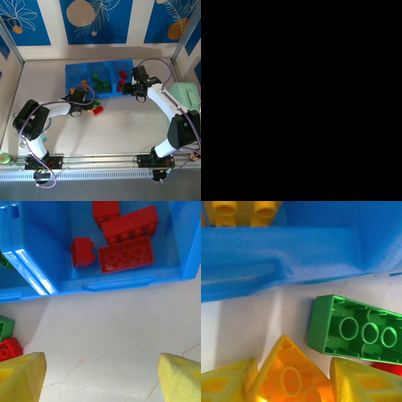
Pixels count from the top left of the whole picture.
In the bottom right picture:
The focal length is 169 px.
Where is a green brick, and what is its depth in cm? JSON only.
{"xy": [359, 330], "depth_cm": 10.0}
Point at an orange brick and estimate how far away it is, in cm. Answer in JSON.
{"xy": [290, 383], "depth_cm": 8.1}
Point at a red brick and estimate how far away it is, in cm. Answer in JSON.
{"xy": [399, 367], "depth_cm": 11.0}
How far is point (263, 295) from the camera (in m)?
0.10
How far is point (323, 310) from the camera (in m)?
0.10
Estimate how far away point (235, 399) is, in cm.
6.4
